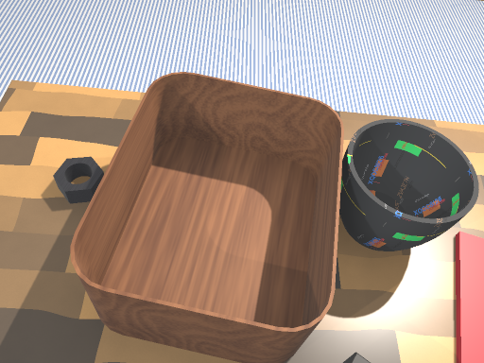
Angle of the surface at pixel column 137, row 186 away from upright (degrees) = 2
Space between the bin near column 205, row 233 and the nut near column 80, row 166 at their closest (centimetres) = 3
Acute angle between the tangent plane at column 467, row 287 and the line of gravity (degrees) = 90
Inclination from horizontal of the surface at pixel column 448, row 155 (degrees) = 88
